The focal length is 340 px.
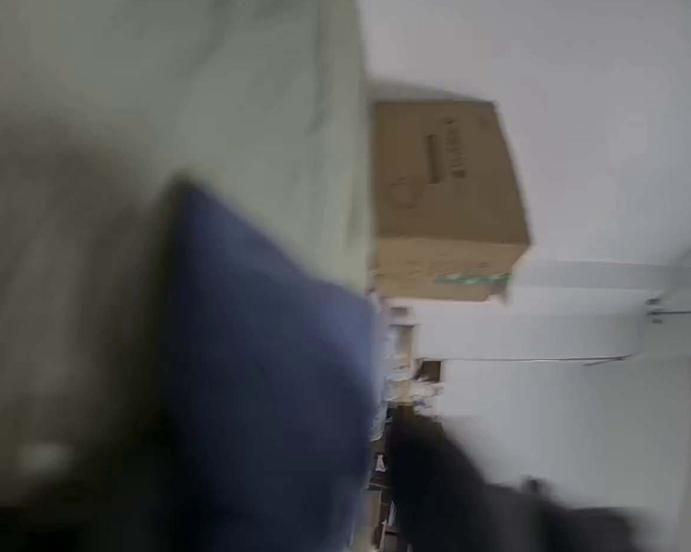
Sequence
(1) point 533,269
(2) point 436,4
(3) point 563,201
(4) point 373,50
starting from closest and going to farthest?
(2) point 436,4
(4) point 373,50
(3) point 563,201
(1) point 533,269

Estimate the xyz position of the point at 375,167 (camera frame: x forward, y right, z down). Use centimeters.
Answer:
(104.4, 10.0, -34.4)

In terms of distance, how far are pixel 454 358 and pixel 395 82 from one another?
2736 mm

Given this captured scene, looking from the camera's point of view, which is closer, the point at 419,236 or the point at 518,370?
the point at 419,236

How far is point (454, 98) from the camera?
1.13 meters

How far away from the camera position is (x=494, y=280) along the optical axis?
1.16 meters

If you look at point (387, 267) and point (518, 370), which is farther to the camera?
point (518, 370)

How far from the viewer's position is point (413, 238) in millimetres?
944

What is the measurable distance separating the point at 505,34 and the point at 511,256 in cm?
72.1

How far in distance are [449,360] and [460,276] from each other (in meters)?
2.32

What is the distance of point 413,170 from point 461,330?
258.2cm

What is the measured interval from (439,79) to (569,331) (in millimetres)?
3237

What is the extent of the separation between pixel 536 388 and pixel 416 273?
2.83 m

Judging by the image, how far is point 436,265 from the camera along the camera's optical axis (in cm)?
108.4

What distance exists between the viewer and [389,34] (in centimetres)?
90.2

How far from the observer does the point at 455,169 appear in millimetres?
1026

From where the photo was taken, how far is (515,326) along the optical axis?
323.4 centimetres

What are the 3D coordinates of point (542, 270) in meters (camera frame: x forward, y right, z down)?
(2.564, 1.663, -0.039)

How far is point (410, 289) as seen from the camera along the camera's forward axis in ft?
4.34

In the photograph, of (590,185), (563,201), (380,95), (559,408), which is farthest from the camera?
(559,408)

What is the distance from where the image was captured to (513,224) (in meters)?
0.94

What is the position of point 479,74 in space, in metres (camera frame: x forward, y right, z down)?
(1.010, 0.496, -0.705)
